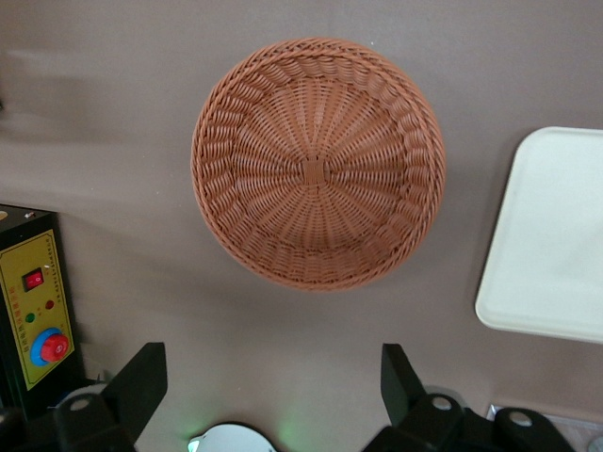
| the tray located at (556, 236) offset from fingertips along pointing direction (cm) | 28.9 |
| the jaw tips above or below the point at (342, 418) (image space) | above |
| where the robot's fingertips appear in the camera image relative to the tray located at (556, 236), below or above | below |
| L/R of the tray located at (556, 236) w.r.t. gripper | right |
